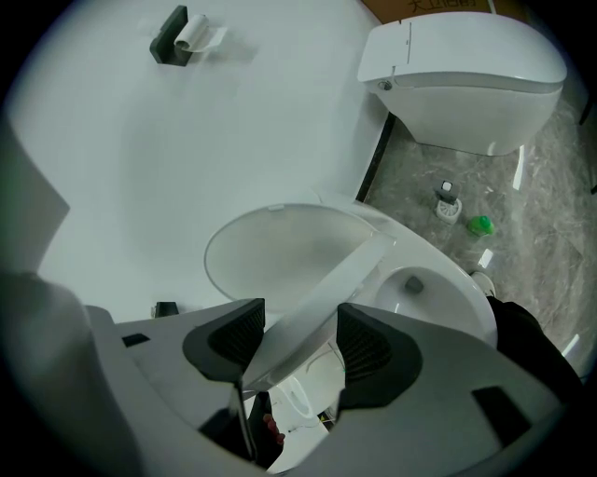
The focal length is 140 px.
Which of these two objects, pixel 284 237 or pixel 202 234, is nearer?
pixel 284 237

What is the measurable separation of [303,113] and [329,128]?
0.439ft

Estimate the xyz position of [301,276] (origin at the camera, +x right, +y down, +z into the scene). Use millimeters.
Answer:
(5, 108, 352)

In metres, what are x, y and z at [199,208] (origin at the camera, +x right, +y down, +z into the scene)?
(-0.354, -0.091, 0.432)

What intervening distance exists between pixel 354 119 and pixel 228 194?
651mm

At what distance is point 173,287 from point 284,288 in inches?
22.59

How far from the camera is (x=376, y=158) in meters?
0.708

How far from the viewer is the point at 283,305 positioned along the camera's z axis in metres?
0.376

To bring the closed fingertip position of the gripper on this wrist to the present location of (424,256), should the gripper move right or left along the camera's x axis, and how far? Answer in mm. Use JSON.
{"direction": "right", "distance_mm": 296}

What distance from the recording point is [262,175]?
0.493 metres

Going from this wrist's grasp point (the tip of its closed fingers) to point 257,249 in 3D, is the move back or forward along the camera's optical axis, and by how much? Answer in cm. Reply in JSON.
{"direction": "forward", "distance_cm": 17.6}

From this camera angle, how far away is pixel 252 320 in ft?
0.251

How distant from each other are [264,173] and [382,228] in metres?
0.439

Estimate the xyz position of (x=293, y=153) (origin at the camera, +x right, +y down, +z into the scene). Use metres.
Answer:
(-0.025, -0.313, 0.501)

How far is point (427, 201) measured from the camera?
0.536m

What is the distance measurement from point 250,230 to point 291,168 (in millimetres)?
376

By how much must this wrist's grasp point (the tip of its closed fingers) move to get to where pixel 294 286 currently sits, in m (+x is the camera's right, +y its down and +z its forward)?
(-0.008, 0.086, 0.254)

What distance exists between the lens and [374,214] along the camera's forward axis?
1.176 feet

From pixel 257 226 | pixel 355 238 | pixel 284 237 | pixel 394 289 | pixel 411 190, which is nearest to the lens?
pixel 257 226

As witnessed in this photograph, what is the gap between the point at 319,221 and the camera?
0.953 ft

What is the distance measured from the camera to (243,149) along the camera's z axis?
41.4 centimetres

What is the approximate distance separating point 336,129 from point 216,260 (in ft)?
2.162

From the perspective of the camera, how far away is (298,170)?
54.7cm

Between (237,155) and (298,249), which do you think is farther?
(237,155)

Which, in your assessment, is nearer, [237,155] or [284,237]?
[284,237]

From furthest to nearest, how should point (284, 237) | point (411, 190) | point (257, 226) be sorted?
point (411, 190), point (284, 237), point (257, 226)

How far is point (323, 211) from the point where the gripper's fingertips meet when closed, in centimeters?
20.8
